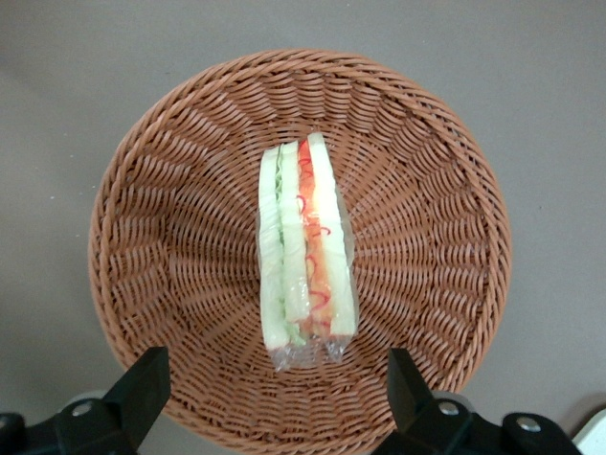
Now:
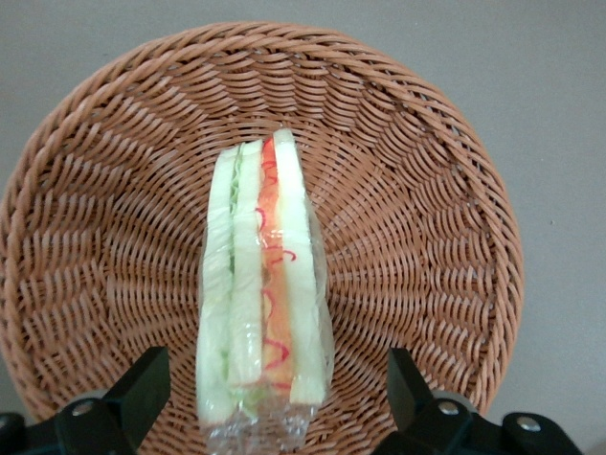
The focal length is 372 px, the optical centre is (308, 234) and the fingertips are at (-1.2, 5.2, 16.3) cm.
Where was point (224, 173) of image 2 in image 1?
[269, 169]
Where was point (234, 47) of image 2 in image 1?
[278, 69]
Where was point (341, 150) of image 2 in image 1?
[361, 149]
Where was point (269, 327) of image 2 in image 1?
[313, 282]
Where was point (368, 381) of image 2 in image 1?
[384, 341]
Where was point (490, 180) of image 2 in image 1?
[484, 172]
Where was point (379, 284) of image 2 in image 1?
[393, 259]
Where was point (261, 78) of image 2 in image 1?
[298, 91]
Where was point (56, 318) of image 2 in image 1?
[133, 286]
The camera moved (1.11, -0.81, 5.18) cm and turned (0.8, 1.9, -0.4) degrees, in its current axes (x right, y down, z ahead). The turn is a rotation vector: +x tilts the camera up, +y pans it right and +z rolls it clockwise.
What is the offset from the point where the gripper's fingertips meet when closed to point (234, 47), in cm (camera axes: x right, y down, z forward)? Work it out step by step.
Same point in image 1: (278, 69)
Lens distortion: small
With the camera's turn undone = (278, 69) rotated by (-0.8, -1.9, 0.4) degrees = (267, 74)
Disparity in x = 267 - 234 = 33 px
Pixels from centre = 267 - 308 = -41 px
Depth = (focal length * move right - pixels from centre * move ahead) / disparity = (372 * 1.11 - (-41) * 5.18) / 33 = (412.92 - (-212.38)) / 33 = 625.3 / 33 = 18.9 cm
Right of the camera = (x - centre x) * depth / focal length = (234 - 308) * 18.9 / 372 = -3.8 cm
Down from the camera = (y - centre y) * depth / focal length = (47 - 234) * 18.9 / 372 = -9.5 cm
From the fingertips = (right, down, depth) - fingertips = (-3.8, -9.5, 18.9) - (-1.2, 5.2, 16.3) = (-2.6, -14.7, 2.6) cm
Would closing now pinch that exact spot? no
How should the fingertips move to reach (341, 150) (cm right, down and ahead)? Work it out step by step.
Same point in image 1: (361, 149)
Lens distortion: small
With the camera's turn undone = (361, 149) rotated by (-0.8, -1.9, 0.4) degrees = (349, 155)
Disparity in x = 349 - 341 = 8 px, too small to triangulate
Depth ~ 23.6 cm
Right of the camera = (x - centre x) * depth / focal length = (341 - 308) * 23.6 / 372 = 2.1 cm
Down from the camera = (y - centre y) * depth / focal length = (150 - 234) * 23.6 / 372 = -5.3 cm
From the fingertips = (right, down, depth) - fingertips = (2.1, -5.3, 23.6) - (-1.2, 5.2, 16.3) = (3.3, -10.5, 7.3) cm
Would closing now pinch that exact spot? no
